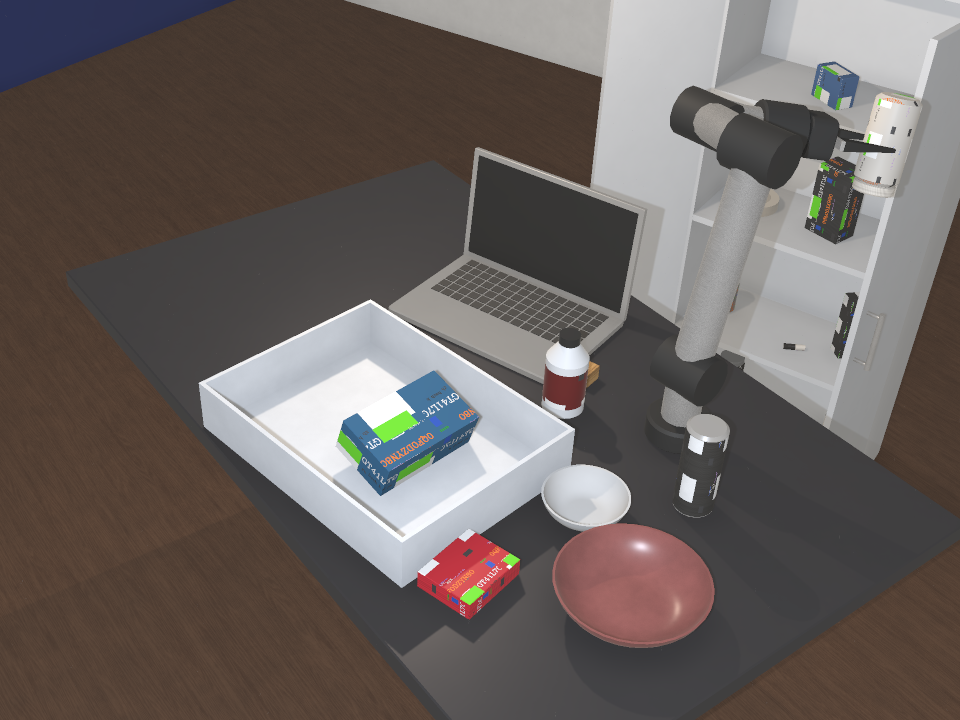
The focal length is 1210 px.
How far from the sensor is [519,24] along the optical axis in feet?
16.358

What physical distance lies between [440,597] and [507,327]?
552 millimetres

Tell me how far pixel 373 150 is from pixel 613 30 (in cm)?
199.0

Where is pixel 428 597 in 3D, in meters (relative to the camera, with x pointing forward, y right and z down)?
(1.411, -0.060, 0.278)

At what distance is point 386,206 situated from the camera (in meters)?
2.144

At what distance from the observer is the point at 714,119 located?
61.40 inches

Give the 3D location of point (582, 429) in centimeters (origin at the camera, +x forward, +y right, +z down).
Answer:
(167.0, 14.2, 9.6)

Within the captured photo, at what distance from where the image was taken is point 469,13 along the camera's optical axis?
16.735ft

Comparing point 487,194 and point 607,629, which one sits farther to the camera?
point 487,194

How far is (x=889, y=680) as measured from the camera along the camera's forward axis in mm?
2482

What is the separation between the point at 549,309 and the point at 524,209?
6.43 inches

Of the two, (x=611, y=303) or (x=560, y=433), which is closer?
(x=560, y=433)

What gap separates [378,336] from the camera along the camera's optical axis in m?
1.785

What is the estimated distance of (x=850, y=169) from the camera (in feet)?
8.523

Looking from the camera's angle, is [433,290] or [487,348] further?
[433,290]

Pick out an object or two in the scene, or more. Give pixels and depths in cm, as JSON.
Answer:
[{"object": "box", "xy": [406, 432], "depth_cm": 154.4}, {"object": "can", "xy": [700, 465], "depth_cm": 148.2}]

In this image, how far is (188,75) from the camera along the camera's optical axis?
472.5 centimetres

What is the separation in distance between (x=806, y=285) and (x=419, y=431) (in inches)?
65.90
